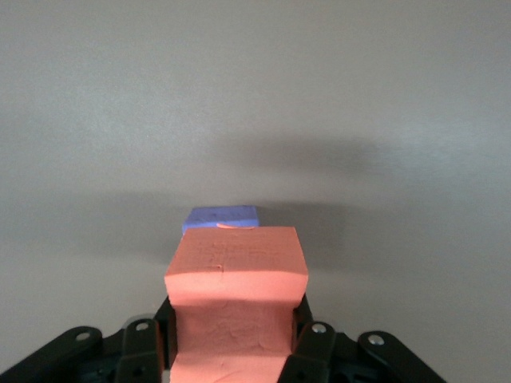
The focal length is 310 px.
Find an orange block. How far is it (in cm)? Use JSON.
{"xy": [236, 275], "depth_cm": 12.8}
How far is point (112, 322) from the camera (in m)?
0.330
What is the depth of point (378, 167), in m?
0.310
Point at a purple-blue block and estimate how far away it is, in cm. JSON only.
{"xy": [221, 218], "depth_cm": 27.0}
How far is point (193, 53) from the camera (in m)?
0.284
